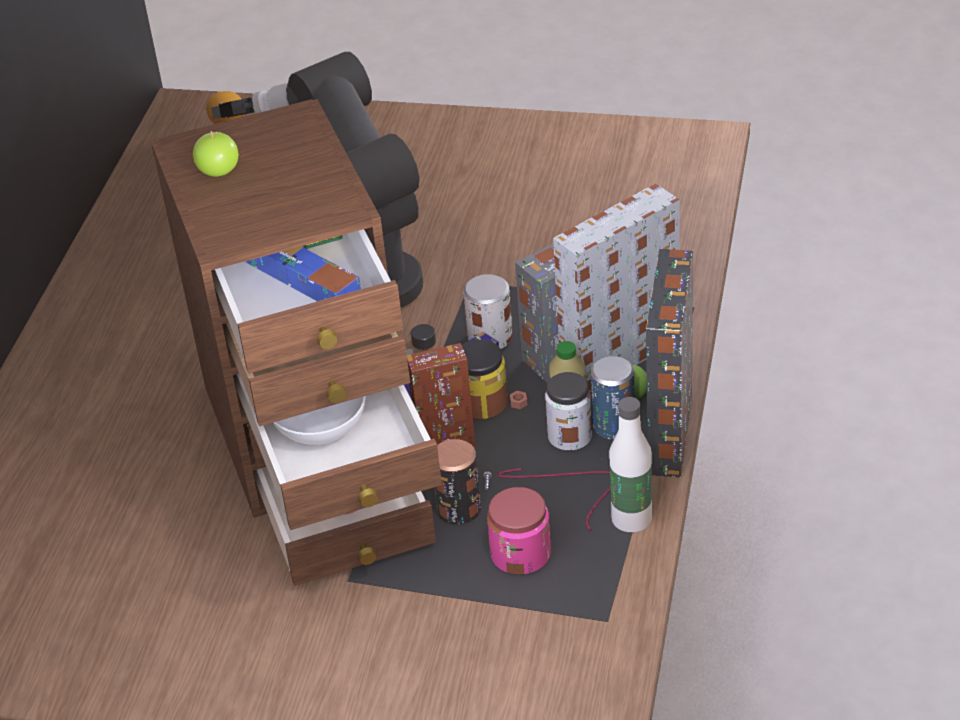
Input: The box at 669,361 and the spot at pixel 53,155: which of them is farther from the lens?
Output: The spot at pixel 53,155
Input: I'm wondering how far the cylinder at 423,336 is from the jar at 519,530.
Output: 0.5 m
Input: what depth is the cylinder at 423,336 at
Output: 3.2 m
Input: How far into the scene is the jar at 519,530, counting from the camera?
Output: 2.7 m
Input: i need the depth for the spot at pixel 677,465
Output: 2.9 m
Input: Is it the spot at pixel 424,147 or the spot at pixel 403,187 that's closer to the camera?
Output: The spot at pixel 403,187
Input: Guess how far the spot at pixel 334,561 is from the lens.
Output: 2.8 m
